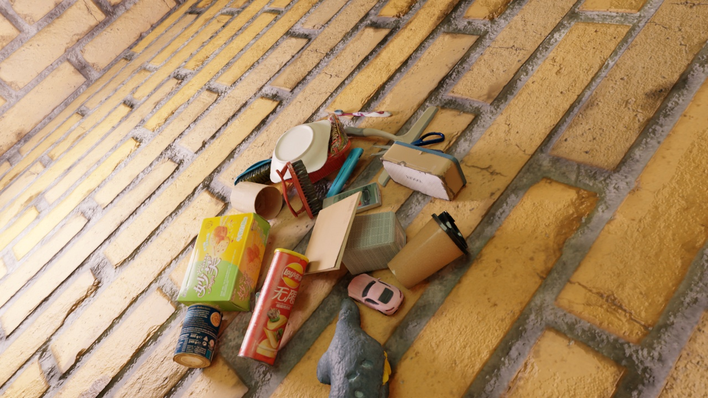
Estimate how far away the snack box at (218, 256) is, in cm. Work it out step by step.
Edge pixels: (249, 212), (224, 311)
Physical span across the view: about 22.5 cm
Span in the image = sqrt((249 - 224)^2 + (311 - 212)^2) = 102 px
Focal length: about 510 px
Distance = focal length * physical span / span in the image = 510 * 22.5 / 102 = 112.5 cm
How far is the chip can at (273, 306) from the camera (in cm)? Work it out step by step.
Edge pixels: (292, 251), (255, 360)
Physical span across the view: about 22.1 cm
Span in the image = sqrt((292 - 255)^2 + (360 - 251)^2) = 115 px
Distance = focal length * physical span / span in the image = 510 * 22.1 / 115 = 98.0 cm
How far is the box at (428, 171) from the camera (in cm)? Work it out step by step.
Edge pixels: (382, 155), (466, 183)
Physical span across the view: about 18.0 cm
Span in the image = sqrt((466 - 382)^2 + (183 - 155)^2) = 89 px
Distance = focal length * physical span / span in the image = 510 * 18.0 / 89 = 103.1 cm
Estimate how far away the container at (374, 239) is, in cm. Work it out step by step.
Edge pixels: (346, 244), (405, 243)
Physical span across the view: about 11.5 cm
Span in the image = sqrt((405 - 346)^2 + (244 - 243)^2) = 59 px
Distance = focal length * physical span / span in the image = 510 * 11.5 / 59 = 99.4 cm
